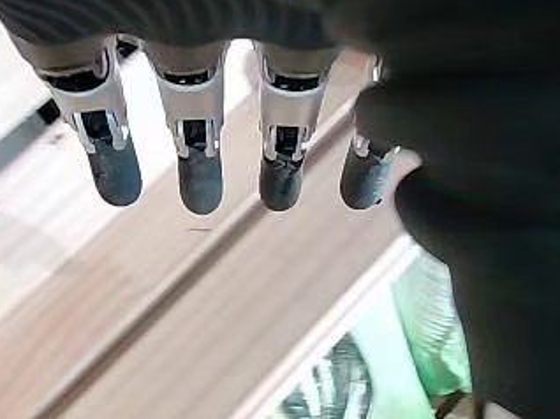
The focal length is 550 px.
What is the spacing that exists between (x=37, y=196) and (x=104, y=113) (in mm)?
138

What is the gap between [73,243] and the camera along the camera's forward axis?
275 millimetres

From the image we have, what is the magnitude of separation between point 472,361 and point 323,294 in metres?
0.158

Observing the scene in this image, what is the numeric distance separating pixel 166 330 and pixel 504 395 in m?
0.189

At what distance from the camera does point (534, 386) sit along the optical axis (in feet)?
0.186

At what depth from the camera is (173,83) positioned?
0.453 ft

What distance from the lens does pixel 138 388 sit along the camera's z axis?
21.6 centimetres

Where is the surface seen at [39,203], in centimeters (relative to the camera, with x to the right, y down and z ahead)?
(-11.2, -0.3, 25.6)

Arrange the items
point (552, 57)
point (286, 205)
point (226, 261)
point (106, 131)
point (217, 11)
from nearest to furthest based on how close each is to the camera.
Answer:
point (552, 57), point (217, 11), point (106, 131), point (286, 205), point (226, 261)

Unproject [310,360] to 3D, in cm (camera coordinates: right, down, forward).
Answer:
(1.2, 5.9, 21.1)

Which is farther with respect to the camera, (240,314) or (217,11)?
(240,314)

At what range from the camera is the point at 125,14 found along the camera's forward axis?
88 millimetres

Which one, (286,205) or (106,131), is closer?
(106,131)

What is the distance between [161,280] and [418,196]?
204mm

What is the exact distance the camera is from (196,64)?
0.420ft

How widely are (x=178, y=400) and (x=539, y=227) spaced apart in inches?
7.23

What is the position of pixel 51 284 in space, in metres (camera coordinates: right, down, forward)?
(-0.114, 0.037, 0.268)

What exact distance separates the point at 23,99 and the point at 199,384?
138 millimetres

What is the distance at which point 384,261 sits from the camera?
22.6 cm

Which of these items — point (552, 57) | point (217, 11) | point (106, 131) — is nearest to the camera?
point (552, 57)

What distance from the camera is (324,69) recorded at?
0.136 metres

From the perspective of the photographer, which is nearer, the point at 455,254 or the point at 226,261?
the point at 455,254

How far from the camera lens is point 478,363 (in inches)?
2.50
